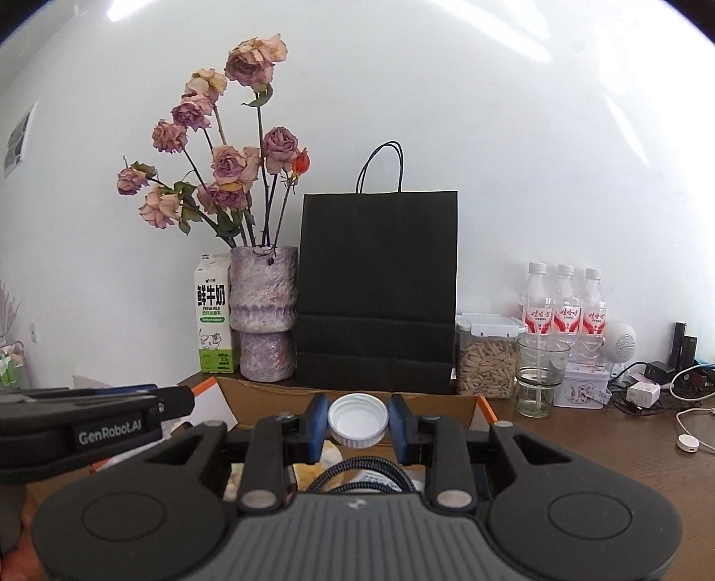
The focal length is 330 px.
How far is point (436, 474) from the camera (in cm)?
6.6
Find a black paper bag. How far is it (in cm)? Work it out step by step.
Pixel: (378, 257)
Opposite edges: (299, 263), (456, 268)
Apparent size = √((456 - 299)² + (268 - 263)²) = 157 px
Physical size ≈ 25.1 cm
Distance = focal length × physical size / apparent size = 330 × 25.1 / 157 = 52.8 cm
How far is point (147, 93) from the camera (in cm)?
64.8
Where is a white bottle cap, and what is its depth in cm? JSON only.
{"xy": [356, 416], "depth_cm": 12.3}
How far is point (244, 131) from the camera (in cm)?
62.1
